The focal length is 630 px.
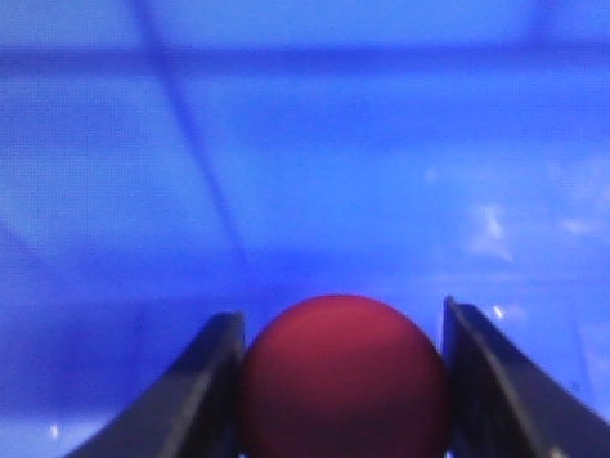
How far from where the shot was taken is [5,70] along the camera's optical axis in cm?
12.4

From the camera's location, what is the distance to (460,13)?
0.108 metres

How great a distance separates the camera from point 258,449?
99 millimetres

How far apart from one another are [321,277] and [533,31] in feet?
0.371

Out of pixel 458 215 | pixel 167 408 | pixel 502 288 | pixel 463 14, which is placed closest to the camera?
pixel 167 408

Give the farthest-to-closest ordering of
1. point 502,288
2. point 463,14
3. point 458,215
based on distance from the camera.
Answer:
point 502,288, point 458,215, point 463,14

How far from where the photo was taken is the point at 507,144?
0.461ft

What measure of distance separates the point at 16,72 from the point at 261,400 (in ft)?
0.257

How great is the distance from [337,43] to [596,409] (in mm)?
159

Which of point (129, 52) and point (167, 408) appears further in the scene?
point (129, 52)

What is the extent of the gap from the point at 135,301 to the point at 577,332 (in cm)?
15.3

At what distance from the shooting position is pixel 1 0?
0.357 ft

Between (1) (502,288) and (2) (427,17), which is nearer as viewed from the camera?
(2) (427,17)

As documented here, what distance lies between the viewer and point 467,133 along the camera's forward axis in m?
0.137

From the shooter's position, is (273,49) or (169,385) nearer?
(169,385)

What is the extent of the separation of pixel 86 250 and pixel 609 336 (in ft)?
0.570

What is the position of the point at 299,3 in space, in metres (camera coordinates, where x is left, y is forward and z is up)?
(0.001, 0.107, 0.039)

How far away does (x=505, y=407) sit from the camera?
0.268 feet

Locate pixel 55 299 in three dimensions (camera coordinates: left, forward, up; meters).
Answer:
(0.084, 0.223, -0.023)

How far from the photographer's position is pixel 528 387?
85 mm

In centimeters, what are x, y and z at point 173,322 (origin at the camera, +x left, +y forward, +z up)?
(4.6, 22.7, -3.2)

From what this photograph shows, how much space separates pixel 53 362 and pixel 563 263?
0.173 meters

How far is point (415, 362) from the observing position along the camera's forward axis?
104 millimetres
